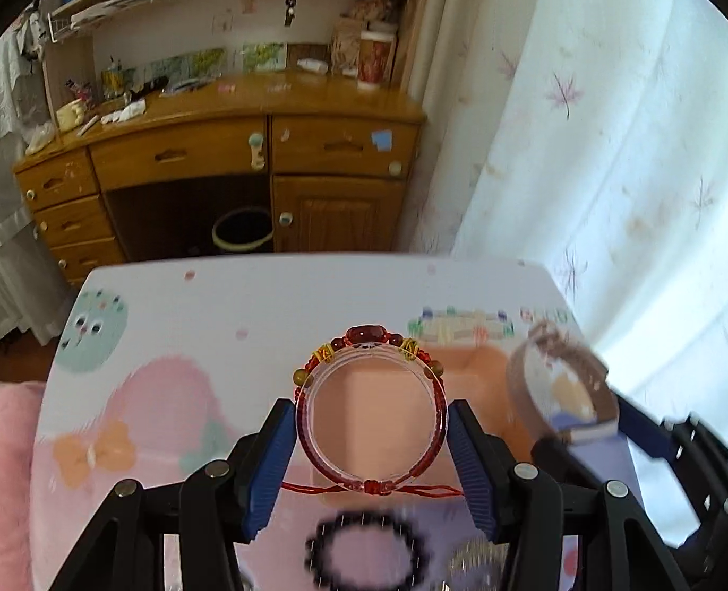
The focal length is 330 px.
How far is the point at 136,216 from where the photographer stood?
2.754 ft

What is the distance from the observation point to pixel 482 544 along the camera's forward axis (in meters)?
0.192

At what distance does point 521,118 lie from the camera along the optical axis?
0.356 metres

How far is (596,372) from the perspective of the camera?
14.1 cm

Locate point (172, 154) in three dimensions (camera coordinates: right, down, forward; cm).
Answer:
(-45.3, -34.7, 63.2)

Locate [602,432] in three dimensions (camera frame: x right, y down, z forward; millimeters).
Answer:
(115, 63, 116)

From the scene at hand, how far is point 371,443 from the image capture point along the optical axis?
24.1 centimetres

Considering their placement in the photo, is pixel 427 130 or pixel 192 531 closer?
pixel 192 531

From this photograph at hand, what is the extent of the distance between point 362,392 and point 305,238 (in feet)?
2.214

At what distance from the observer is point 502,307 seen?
0.380m

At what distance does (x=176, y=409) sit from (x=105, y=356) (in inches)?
4.60

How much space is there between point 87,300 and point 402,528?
1.426 ft

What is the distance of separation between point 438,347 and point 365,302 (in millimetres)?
110

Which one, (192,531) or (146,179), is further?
(146,179)

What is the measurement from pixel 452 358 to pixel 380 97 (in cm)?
71.2

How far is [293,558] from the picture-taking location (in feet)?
0.596

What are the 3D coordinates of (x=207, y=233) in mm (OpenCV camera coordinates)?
(-633, -262, 1211)

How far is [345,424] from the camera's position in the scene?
9.93 inches

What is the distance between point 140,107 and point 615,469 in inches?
44.81

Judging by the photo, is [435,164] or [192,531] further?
[435,164]

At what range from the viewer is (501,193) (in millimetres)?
440

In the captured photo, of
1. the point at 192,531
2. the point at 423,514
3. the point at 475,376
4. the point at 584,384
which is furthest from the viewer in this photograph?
the point at 475,376

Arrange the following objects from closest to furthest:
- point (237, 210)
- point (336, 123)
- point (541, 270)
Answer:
point (541, 270), point (336, 123), point (237, 210)
